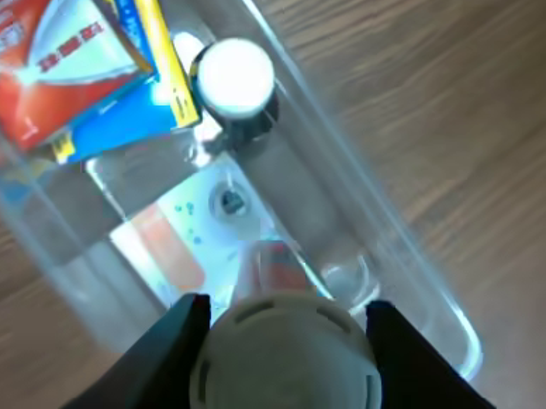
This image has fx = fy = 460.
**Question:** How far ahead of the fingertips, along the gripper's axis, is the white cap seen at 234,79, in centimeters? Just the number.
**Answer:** 9.8

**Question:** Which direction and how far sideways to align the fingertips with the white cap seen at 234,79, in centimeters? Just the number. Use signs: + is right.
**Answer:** -1.9

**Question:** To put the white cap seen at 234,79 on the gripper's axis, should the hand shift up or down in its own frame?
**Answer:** up

